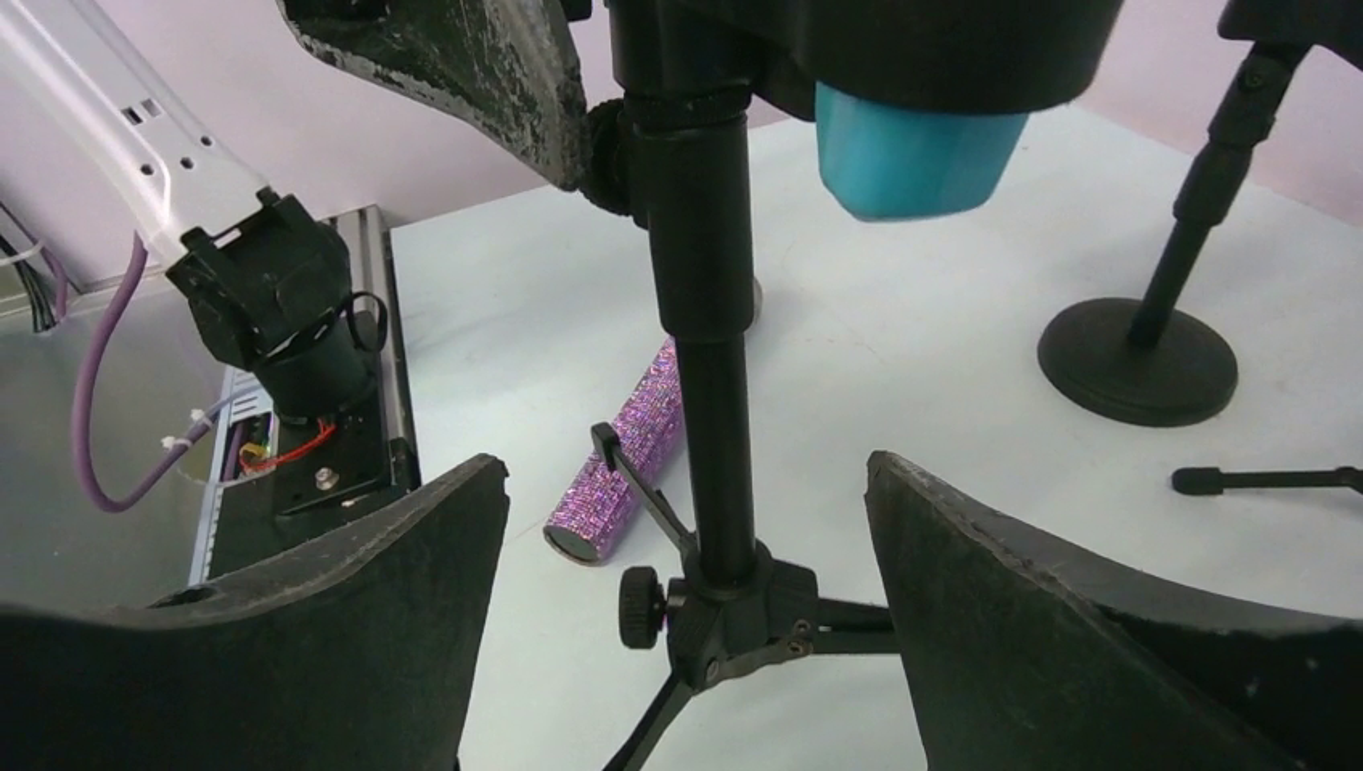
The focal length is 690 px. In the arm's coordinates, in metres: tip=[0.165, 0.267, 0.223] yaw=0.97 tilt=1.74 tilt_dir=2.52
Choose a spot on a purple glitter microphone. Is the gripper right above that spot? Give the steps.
Purple glitter microphone: pixel (598, 505)
Going straight down, the gripper lands at: (684, 467)
Gap right in the picture ≈ -0.065 m
Gap up in the picture ≈ 0.136 m, ignoring height (the point only appears below the landing spot because of the viewpoint)
Picture right, in the arm's axes = (cos(yaw), sin(yaw)) = (cos(0.97), sin(0.97)) = (0.565, 0.825)
Picture up, in the arm's axes = (-sin(yaw), cos(yaw)) = (-0.825, 0.565)
Move = gap right × picture right + gap up × picture up = -0.065 × (0.565, 0.825) + 0.136 × (-0.825, 0.565) = (-0.149, 0.023) m
Goal = tip + move = (0.165, 0.267) + (-0.149, 0.023) = (0.016, 0.290) m
Length of the move = √((-0.149)² + 0.023²) = 0.151 m
Lined up (within 0.02 m)? 0.151 ≥ 0.02, so no
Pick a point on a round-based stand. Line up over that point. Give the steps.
Round-based stand: pixel (1161, 386)
Going straight down, the gripper lands at: (684, 467)
Gap right in the picture ≈ 0.265 m
Gap up in the picture ≈ 0.208 m
Picture right, in the arm's axes = (cos(yaw), sin(yaw)) = (cos(0.97), sin(0.97)) = (0.565, 0.825)
Picture up, in the arm's axes = (-sin(yaw), cos(yaw)) = (-0.825, 0.565)
Move = gap right × picture right + gap up × picture up = 0.265 × (0.565, 0.825) + 0.208 × (-0.825, 0.565) = (-0.022, 0.336) m
Goal = tip + move = (0.165, 0.267) + (-0.022, 0.336) = (0.143, 0.603) m
Length of the move = √((-0.022)² + 0.336²) = 0.337 m
Lined up before moving (within 0.02 m)? 0.337 ≥ 0.02, so no
